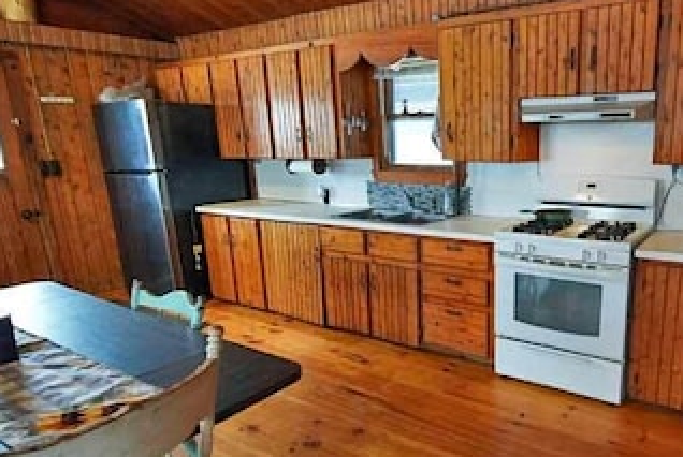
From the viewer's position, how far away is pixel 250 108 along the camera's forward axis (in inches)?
181

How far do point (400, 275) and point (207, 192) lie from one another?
232 centimetres

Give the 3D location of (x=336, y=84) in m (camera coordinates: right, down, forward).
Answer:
(0.03, -1.08, 3.88)

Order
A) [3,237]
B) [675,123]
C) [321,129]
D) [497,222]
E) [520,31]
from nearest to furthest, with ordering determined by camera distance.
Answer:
[675,123] → [520,31] → [497,222] → [321,129] → [3,237]

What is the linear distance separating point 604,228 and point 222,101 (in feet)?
11.7

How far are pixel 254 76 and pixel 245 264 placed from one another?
1.61 m

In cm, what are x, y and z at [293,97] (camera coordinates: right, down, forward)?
(-30, -105, 422)

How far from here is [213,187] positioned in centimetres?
501

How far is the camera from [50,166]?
5.01m

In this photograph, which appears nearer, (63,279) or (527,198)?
(527,198)

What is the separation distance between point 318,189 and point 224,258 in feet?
3.42

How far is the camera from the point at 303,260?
405 cm

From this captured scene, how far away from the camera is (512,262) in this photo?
8.69 ft

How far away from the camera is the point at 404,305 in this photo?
3369 millimetres

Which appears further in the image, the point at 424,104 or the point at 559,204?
the point at 424,104

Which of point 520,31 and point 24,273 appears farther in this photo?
point 24,273

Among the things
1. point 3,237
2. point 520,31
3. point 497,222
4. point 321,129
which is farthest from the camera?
point 3,237

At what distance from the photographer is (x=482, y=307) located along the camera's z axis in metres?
2.93

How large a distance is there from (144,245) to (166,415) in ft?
13.6

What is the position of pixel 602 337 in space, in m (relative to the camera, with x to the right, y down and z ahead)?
(1.40, 0.59, 2.30)

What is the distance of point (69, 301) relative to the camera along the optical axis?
2.50 metres

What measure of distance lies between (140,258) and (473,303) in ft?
11.0

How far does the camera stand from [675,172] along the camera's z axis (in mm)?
2457
